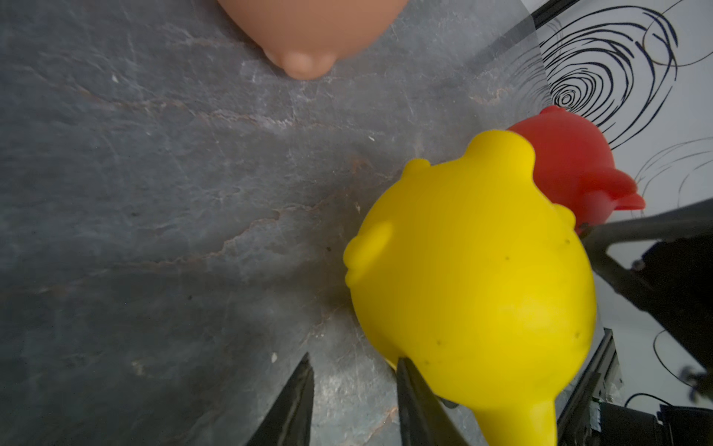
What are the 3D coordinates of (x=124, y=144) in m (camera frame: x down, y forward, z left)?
(-0.029, 0.096, 0.089)

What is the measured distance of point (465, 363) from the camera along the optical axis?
87 millimetres

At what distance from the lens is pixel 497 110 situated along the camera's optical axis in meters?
0.353

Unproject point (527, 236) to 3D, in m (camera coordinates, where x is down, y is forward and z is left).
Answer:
(0.004, 0.087, -0.060)

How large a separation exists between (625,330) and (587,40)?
0.618 meters

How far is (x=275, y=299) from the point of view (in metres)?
0.122

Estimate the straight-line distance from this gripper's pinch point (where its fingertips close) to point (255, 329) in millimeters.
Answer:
49

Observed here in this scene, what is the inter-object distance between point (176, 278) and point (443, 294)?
102 mm

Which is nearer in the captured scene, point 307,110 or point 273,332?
point 273,332

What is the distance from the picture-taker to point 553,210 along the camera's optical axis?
97mm

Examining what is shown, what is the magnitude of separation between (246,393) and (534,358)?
11.4cm

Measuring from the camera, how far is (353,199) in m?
0.163

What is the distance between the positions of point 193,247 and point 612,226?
0.199 m

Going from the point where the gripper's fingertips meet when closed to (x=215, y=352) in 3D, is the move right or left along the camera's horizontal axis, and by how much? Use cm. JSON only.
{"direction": "left", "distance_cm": 5.8}

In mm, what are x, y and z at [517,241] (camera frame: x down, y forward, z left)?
(5, 86, -56)

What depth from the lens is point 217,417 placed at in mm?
100

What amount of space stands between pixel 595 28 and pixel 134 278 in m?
0.903

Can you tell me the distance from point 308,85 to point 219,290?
0.397 ft

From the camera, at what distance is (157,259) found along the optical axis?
3.80 inches

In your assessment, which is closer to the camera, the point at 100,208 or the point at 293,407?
the point at 293,407

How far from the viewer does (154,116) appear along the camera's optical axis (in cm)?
10.4

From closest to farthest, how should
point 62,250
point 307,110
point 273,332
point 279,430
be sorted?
point 279,430 < point 62,250 < point 273,332 < point 307,110

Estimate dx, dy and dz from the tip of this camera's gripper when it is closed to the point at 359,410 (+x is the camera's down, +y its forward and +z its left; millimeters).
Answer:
(46, 45, -3)

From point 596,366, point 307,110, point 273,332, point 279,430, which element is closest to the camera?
point 279,430

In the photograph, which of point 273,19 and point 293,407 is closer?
point 293,407

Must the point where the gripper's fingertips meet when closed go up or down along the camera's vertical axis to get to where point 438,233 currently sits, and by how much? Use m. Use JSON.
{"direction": "up", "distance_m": 0.048}

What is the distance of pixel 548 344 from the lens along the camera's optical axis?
0.087 meters
